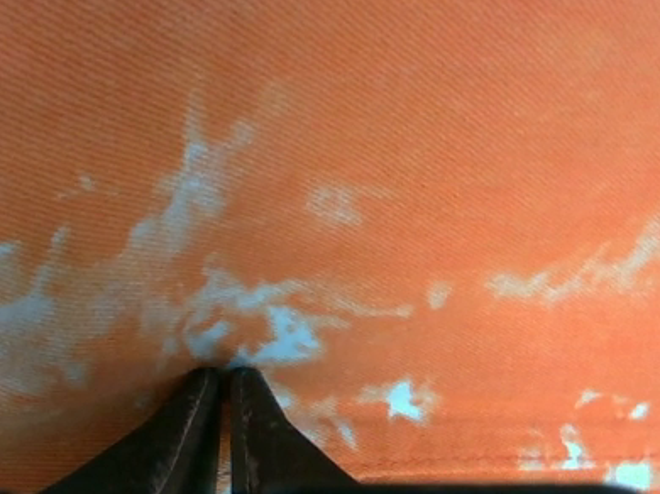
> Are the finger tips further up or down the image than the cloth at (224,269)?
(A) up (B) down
B
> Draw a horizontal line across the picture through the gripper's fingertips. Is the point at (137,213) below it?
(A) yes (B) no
B
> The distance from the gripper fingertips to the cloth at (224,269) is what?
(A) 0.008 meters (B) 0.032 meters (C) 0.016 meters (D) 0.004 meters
B
